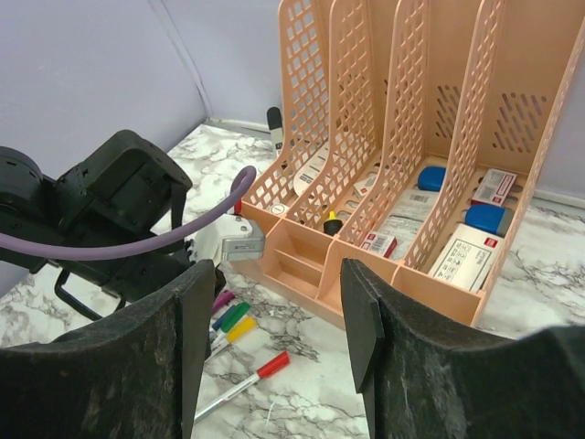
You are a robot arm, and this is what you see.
Input: From the tips of the fingers, how far is it to the red cap at pixel (279, 361)? Report lengths in cm.
Output: My estimate: 30.6 cm.
Input: Relative to the gripper, how far over to the left or right is the pen at pixel (247, 325)? Report lengths in cm.
Output: Just about 5.2 cm to the left.
Input: Report the depth value at the pen at pixel (247, 325). Report lengths in cm.
Output: Approximately 46.6 cm.
